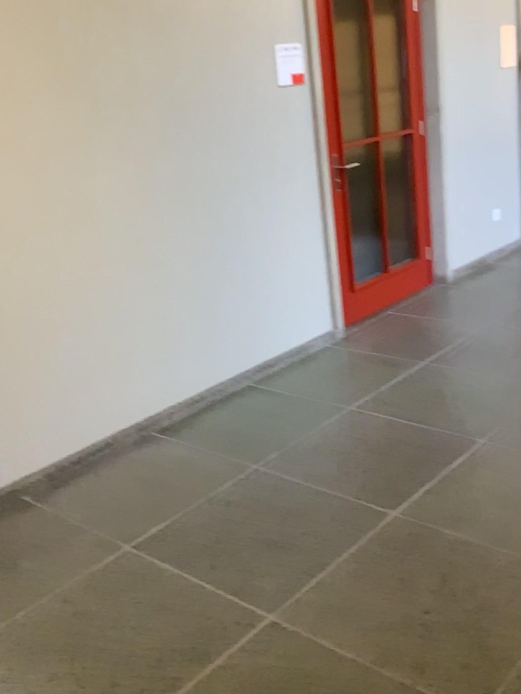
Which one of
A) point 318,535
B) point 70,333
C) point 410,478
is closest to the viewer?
point 318,535

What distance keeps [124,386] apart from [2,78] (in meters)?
1.44

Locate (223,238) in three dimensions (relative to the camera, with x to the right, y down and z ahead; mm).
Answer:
(-188, -552, 4080)

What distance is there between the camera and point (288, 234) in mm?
4437

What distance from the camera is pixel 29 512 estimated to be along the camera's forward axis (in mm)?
3253

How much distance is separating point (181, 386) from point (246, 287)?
641 millimetres

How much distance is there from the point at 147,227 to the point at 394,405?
143 cm

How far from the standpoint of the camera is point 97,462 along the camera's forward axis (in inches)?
142

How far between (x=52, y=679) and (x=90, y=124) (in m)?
2.17

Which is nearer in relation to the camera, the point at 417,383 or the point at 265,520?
the point at 265,520

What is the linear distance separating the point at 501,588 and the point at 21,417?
6.56ft

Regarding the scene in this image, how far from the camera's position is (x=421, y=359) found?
14.1 ft

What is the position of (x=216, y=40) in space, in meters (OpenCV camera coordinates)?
(-0.22, -1.49, 3.85)

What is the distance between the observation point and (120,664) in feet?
7.68

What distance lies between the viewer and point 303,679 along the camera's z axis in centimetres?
220

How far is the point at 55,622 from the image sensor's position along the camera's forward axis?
2.56 m

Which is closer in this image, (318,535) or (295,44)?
(318,535)

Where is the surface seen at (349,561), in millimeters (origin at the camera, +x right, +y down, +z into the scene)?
(291, 704, 2673)

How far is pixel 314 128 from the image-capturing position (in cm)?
450

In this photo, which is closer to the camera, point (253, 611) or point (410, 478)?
point (253, 611)

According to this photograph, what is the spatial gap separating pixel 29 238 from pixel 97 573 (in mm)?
1354

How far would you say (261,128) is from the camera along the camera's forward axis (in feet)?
13.7

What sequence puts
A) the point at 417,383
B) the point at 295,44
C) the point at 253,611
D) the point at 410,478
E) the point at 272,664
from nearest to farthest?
1. the point at 272,664
2. the point at 253,611
3. the point at 410,478
4. the point at 417,383
5. the point at 295,44
